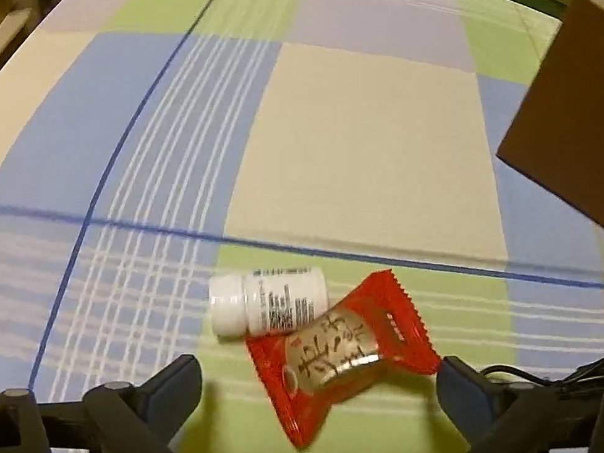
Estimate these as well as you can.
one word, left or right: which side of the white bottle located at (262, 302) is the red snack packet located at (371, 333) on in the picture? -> right
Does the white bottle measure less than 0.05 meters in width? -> Yes
